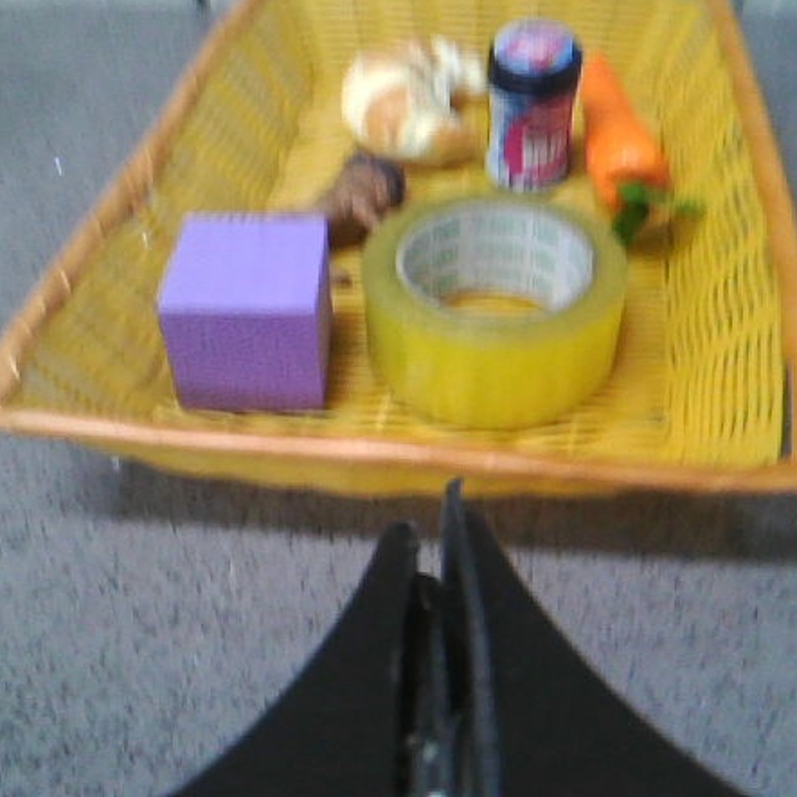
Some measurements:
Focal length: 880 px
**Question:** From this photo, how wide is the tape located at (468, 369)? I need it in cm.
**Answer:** 10.1

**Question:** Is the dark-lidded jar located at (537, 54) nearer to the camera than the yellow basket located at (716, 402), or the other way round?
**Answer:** yellow basket

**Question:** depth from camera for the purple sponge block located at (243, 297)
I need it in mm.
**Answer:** 332

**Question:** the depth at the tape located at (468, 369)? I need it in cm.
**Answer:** 33.7

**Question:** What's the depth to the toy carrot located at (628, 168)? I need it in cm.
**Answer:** 44.6

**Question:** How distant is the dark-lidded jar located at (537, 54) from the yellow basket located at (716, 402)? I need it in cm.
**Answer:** 20.3

